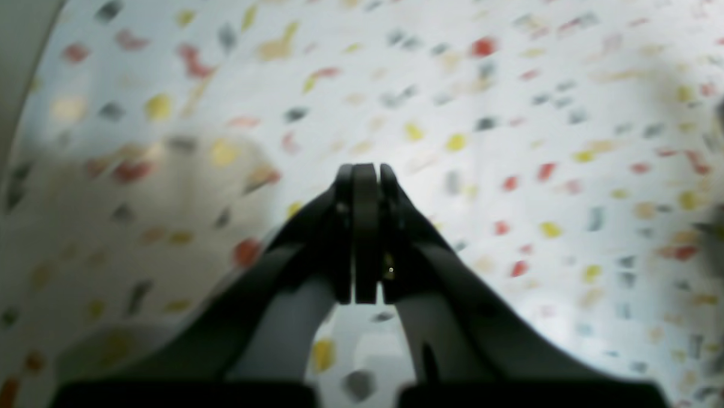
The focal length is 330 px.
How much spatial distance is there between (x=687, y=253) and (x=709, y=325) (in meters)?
0.045

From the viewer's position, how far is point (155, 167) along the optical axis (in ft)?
0.514

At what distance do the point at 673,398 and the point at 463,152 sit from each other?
187 mm

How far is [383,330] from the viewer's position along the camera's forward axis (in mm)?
164

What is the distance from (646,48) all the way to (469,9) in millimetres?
125

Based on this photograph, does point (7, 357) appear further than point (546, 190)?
No

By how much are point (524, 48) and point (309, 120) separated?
138 millimetres

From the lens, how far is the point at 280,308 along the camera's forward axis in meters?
0.068

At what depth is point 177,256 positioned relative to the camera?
0.505 ft

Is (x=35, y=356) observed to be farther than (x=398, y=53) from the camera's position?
No

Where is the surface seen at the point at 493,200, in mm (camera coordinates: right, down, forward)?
(74, -2, 183)

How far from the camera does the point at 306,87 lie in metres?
0.175

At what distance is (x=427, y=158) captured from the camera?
18.0cm

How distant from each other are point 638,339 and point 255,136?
0.242 metres

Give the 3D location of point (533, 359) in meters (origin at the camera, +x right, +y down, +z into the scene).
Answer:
(0.028, 0.025, 0.053)

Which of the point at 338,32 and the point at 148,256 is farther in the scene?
the point at 338,32

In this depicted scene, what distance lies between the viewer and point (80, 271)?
0.143 meters

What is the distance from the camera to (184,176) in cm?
15.9

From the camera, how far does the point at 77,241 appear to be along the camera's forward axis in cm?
14.5

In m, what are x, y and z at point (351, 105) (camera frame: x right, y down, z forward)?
(-0.006, -0.054, 0.178)

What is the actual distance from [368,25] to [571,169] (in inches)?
5.70
